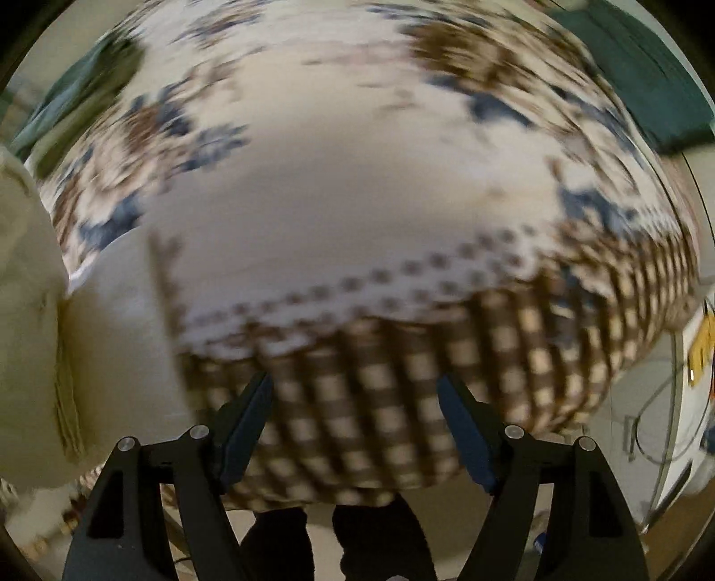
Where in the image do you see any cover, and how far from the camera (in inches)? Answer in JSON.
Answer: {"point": [380, 402], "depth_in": 5.8}
